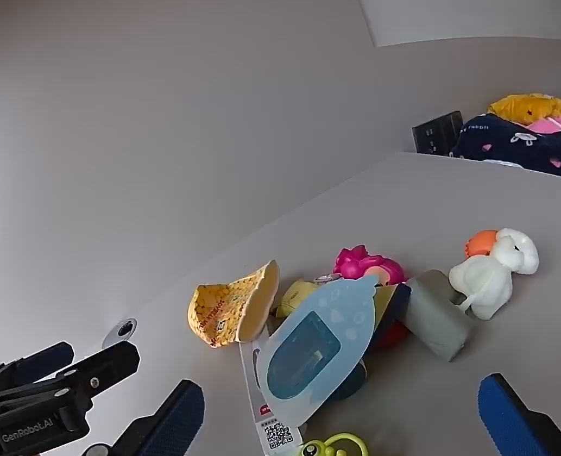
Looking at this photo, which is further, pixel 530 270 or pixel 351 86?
pixel 351 86

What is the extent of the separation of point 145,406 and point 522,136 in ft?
2.335

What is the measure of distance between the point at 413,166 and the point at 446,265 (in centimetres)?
29.6

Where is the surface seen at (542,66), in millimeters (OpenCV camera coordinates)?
(909, -673, 850)

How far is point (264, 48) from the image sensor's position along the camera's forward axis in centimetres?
45.8

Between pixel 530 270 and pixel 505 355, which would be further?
pixel 530 270

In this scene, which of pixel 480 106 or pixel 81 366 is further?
pixel 480 106

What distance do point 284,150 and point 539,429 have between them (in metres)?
0.496

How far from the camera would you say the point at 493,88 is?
2.366 feet

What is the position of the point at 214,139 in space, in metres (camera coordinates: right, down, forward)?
(-0.096, -0.127, 0.461)

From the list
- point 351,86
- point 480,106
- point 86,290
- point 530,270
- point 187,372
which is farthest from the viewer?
point 480,106

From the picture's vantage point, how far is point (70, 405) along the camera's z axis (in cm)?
9.7

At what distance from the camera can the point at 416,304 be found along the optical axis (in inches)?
7.85

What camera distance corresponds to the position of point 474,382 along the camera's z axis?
0.553 ft

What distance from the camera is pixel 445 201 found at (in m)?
0.384

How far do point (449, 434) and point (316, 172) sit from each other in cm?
45.4

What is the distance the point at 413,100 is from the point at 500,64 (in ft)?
1.387

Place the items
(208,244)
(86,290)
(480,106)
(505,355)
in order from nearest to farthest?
(505,355)
(86,290)
(208,244)
(480,106)

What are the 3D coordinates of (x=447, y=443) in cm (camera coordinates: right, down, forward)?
(9.3, 12.2, 14.2)

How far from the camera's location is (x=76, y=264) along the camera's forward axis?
0.399m

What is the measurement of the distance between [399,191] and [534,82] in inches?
36.24

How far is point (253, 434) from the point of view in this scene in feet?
0.669

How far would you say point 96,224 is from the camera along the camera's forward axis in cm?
40.5
